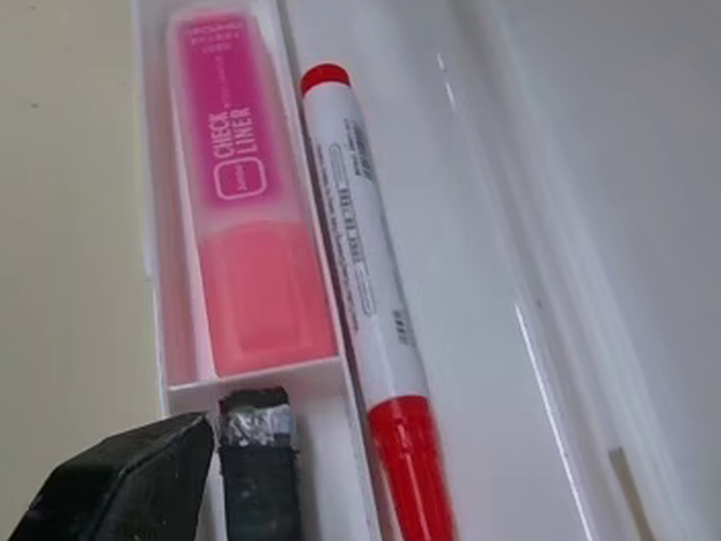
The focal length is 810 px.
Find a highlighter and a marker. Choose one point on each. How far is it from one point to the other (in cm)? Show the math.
Highlighter: at (264, 290), depth ≈ 17.8 cm
Marker: at (391, 376), depth ≈ 17.4 cm
Difference across the image ≈ 3.4 cm
Depth difference = 17.8 − 17.4 = 0.4 cm
Total distance = √(difference across the image² + depth difference²) = √(3.4² + 0.4²) = 3.4 cm
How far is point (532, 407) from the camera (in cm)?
18.3
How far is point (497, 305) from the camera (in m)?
0.194
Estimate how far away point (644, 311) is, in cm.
16.9
